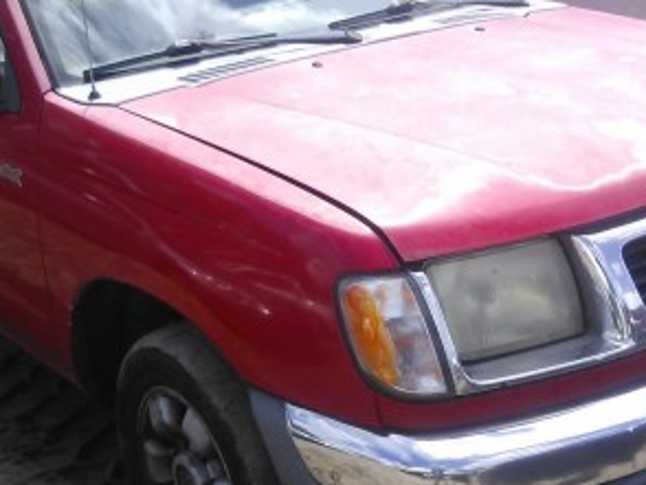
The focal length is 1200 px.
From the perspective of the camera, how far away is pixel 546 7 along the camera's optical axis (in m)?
4.07

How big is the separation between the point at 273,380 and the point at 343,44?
50.8 inches

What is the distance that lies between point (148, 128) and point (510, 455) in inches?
47.8

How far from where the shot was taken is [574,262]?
2516mm

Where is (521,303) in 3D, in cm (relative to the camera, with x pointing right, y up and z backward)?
(41, -13, -250)

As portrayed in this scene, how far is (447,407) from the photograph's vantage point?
2.42 metres

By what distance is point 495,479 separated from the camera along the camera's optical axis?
2.37 m

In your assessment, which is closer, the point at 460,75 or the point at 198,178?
the point at 198,178

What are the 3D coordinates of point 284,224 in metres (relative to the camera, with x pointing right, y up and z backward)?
(-0.08, 0.04, -2.51)

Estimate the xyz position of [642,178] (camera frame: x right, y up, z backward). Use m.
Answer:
(0.68, 0.14, -2.62)

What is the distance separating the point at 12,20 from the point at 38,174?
1.53 feet

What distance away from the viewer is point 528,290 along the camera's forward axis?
8.22 ft

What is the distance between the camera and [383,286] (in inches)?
94.8

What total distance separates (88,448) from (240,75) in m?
1.48

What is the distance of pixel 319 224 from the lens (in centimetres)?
246

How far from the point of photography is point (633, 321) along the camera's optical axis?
2.51 m

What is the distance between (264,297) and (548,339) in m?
0.60

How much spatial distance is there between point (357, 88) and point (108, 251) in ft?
2.51

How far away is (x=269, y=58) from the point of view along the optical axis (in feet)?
11.1

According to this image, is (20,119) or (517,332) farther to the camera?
(20,119)

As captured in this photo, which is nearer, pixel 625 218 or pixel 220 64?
pixel 625 218
